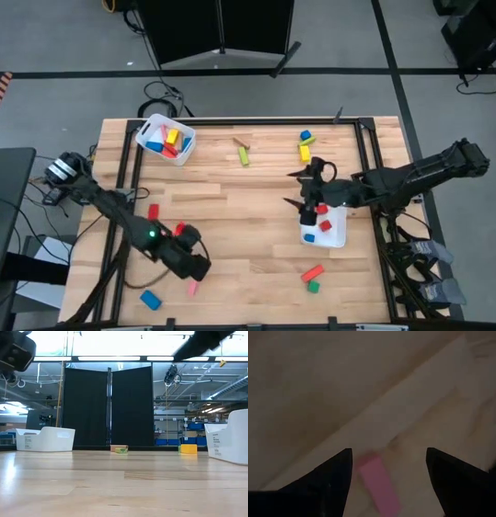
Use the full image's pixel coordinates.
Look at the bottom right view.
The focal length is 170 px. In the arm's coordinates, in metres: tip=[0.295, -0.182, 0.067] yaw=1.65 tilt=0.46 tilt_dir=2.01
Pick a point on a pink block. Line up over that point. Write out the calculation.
Pink block: at (378, 486)
Spot straight below the gripper: (354, 431)
Error right in the picture ≈ 0.030 m
Error up in the picture ≈ -0.071 m
Picture right, in the arm's axes = (cos(yaw), sin(yaw)) = (cos(1.65), sin(1.65)) = (-0.079, 0.997)
Picture up, in the arm's axes = (-sin(yaw), cos(yaw)) = (-0.997, -0.079)
Move = error right * picture right + error up * picture up = 0.030 * (-0.079, 0.997) + (-0.071) * (-0.997, -0.079) = (0.068, 0.036) m
Target = tip + move = (0.295, -0.182) + (0.068, 0.036) = (0.363, -0.146) m
Length of the move = sqrt(0.068^2 + 0.036^2) = 0.077 m
Lined up to begin with (within 0.02 m)? 0.077 >= 0.02, so no
